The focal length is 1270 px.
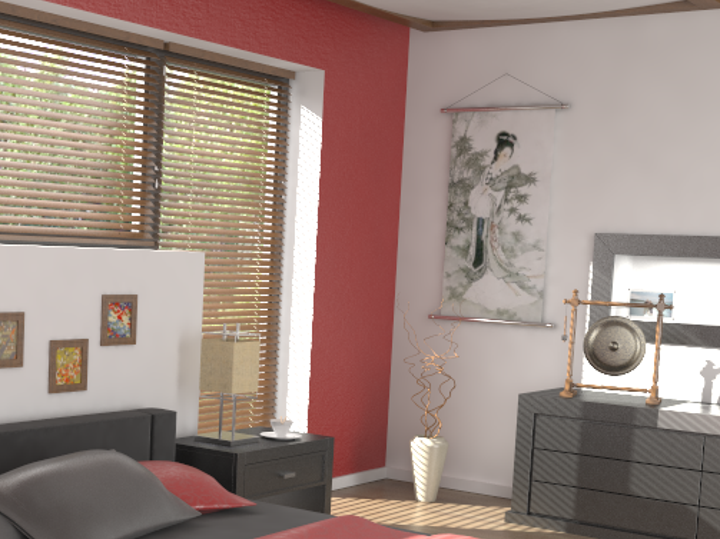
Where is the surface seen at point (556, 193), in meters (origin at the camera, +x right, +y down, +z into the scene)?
(0.96, -0.37, 6.51)

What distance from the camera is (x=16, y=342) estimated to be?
4470 mm

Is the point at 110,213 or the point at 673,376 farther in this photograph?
the point at 673,376

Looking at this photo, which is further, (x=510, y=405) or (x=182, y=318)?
(x=510, y=405)

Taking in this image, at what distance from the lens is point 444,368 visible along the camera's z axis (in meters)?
6.81

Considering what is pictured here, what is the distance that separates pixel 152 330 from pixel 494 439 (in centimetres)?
226

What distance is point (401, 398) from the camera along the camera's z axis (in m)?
6.95

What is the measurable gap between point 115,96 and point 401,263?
7.19ft

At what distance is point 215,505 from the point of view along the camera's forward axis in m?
4.24

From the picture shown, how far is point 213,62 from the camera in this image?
231 inches

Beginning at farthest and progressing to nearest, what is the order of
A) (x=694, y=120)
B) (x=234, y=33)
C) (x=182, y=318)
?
(x=694, y=120)
(x=234, y=33)
(x=182, y=318)

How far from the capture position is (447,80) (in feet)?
22.4

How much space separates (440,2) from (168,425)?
2.22 m

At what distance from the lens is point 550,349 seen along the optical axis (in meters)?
6.51

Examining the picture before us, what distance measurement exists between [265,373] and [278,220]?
0.76 m

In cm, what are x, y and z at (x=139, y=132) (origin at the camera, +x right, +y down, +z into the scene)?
(-96, -60, 550)

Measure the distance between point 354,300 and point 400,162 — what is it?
2.75ft

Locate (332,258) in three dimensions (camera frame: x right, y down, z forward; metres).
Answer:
(-0.14, -0.06, 6.43)

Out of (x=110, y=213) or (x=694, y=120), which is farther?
(x=694, y=120)

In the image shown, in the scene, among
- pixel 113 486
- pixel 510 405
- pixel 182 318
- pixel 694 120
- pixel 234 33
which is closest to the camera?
pixel 113 486

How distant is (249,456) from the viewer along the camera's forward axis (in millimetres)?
4977

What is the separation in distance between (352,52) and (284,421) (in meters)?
2.09

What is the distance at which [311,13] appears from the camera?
6162mm
